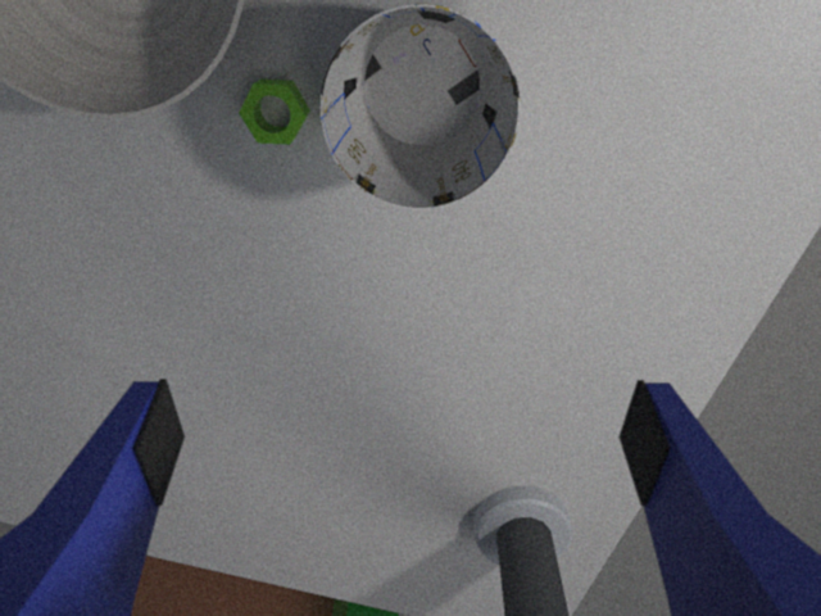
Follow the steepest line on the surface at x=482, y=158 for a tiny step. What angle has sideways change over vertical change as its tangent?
6 degrees
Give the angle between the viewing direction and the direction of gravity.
28 degrees
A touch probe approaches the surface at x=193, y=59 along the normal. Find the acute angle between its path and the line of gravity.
57 degrees
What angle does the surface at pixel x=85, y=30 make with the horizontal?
37 degrees
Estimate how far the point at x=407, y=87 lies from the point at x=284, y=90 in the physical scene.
81 mm
